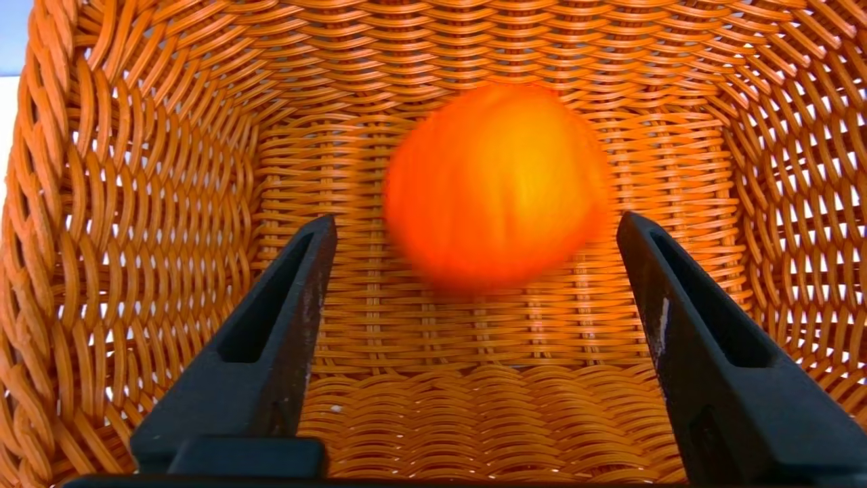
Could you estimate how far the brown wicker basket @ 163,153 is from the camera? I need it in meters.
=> 0.159 m
